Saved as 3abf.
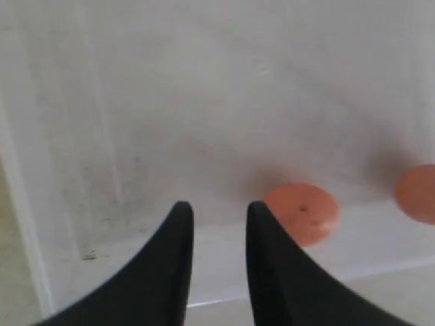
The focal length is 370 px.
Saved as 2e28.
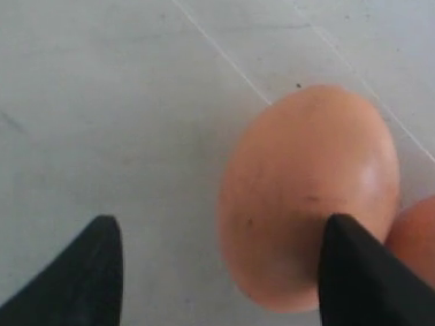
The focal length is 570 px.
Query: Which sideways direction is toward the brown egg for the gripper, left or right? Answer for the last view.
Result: Right
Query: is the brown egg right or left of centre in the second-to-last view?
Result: Right
